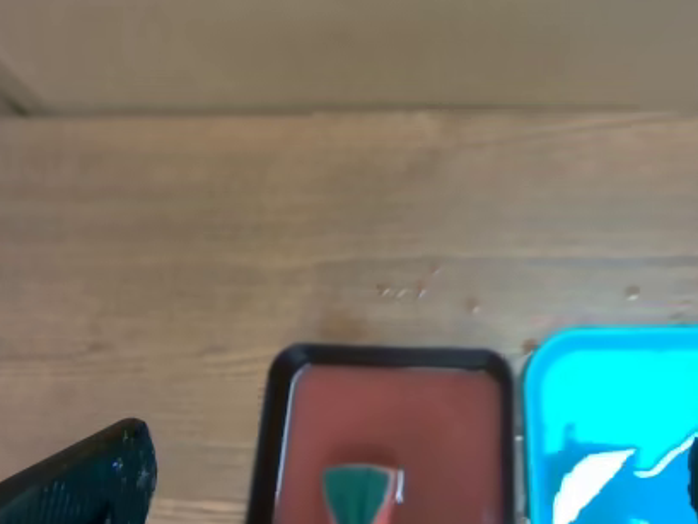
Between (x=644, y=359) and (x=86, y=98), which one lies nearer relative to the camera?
(x=644, y=359)

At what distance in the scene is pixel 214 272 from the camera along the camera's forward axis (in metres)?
0.535

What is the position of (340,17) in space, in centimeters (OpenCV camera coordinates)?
(-0.6, -21.2, 48.2)

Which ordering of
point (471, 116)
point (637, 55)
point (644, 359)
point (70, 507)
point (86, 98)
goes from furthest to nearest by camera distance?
point (86, 98) > point (471, 116) > point (637, 55) > point (644, 359) > point (70, 507)

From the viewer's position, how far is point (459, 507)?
1.321 ft

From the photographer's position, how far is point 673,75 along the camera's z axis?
47.5 cm

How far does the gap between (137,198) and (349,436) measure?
12.88 inches

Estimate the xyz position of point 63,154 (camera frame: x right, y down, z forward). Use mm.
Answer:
(-302, -116, 635)

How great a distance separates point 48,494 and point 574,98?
55.0cm

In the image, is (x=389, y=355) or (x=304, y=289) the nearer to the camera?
(x=389, y=355)

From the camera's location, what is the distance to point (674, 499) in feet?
1.222

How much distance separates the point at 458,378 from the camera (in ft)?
1.446

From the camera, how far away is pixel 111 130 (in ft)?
2.090

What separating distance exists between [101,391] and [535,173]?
0.434 m

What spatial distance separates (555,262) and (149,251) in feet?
1.250

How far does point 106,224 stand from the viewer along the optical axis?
0.585m

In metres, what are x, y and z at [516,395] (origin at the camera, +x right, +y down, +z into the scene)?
(0.132, 0.105, 0.425)

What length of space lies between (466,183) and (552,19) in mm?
161

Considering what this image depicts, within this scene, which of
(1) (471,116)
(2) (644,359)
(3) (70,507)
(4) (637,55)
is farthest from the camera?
(1) (471,116)

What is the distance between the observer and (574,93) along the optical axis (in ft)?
1.687

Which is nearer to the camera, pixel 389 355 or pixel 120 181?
pixel 389 355

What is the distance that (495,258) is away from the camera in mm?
482

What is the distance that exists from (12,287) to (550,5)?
1.821 ft
